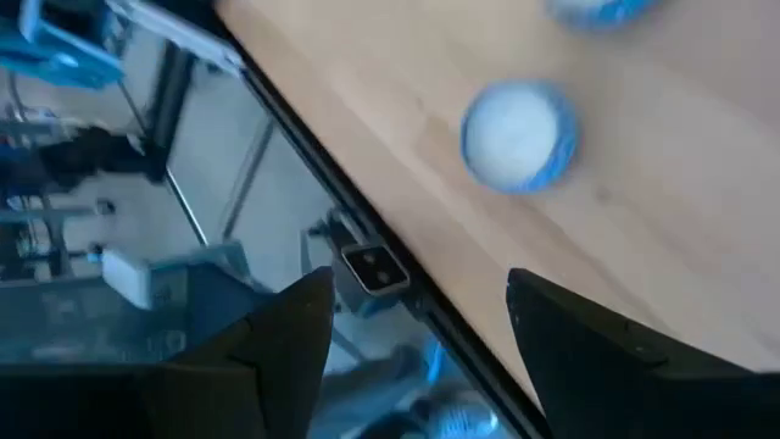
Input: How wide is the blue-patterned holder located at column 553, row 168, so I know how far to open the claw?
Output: 2.5 in.
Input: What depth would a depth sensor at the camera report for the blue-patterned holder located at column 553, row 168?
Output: 8.3 in.
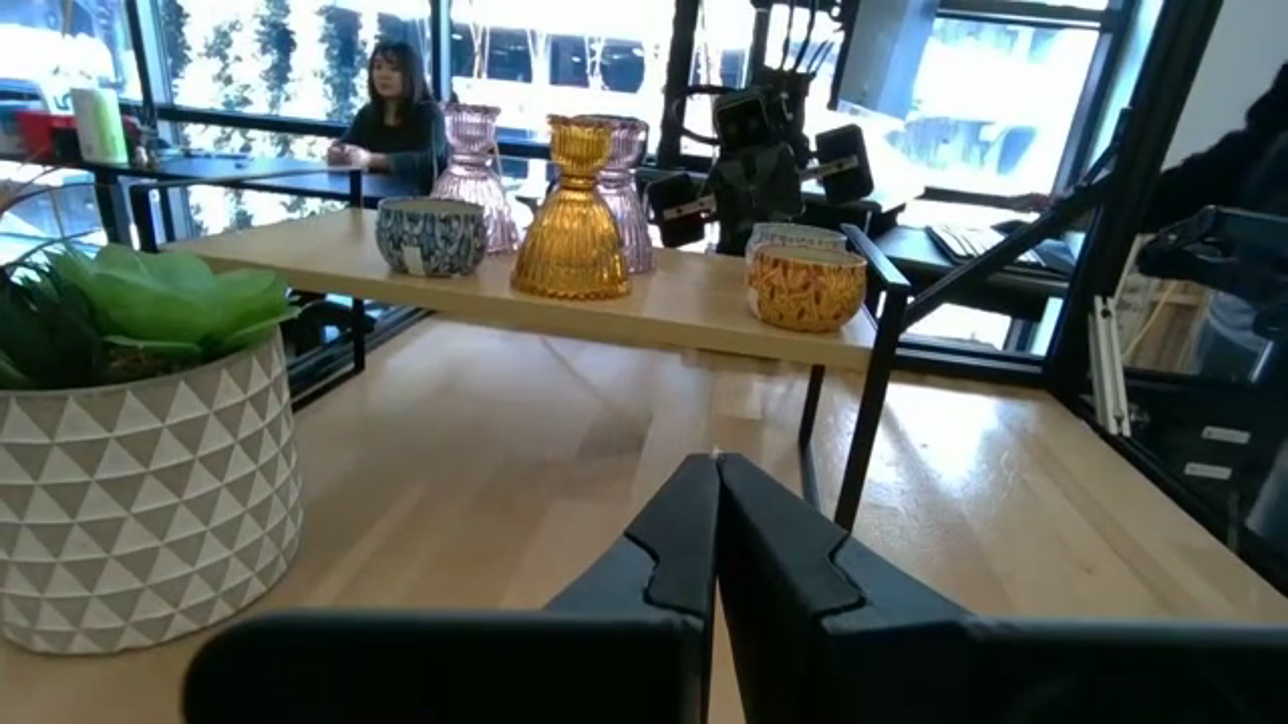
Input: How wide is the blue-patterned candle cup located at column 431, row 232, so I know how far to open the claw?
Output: 1.6 in.
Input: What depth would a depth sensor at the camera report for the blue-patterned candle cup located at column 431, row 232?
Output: 13.8 in.
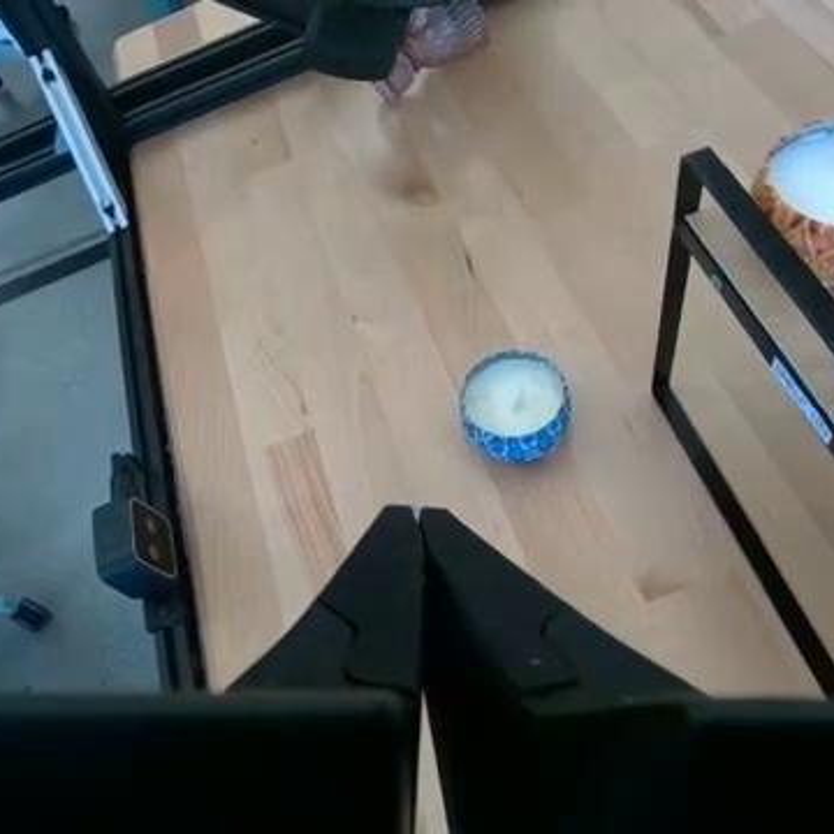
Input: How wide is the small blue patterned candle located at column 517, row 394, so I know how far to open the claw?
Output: 2.4 in.
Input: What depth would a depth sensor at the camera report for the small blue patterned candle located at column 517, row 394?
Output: 16.9 in.
